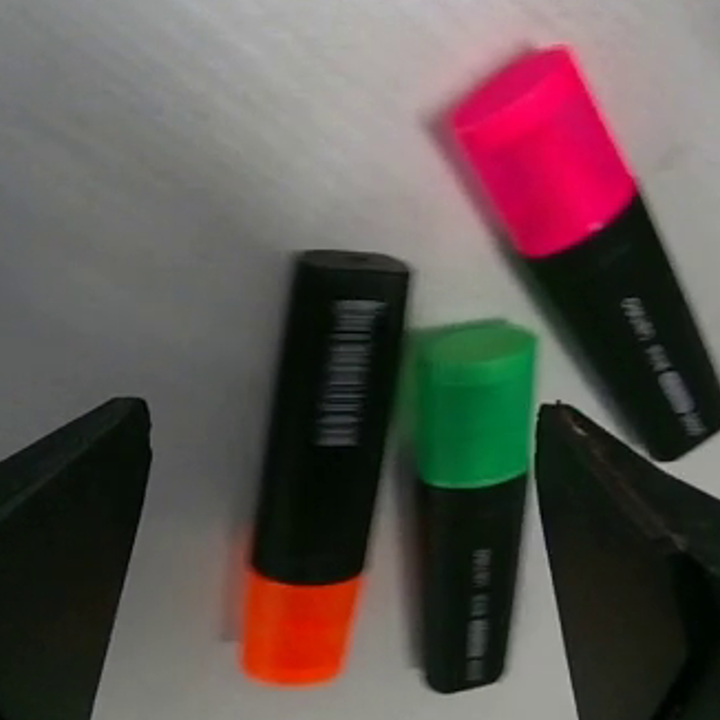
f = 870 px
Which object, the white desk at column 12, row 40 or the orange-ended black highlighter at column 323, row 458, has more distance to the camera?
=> The orange-ended black highlighter.
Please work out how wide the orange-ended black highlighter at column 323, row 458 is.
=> About 2.4cm.
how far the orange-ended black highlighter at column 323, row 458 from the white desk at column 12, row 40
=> About 9.6cm.
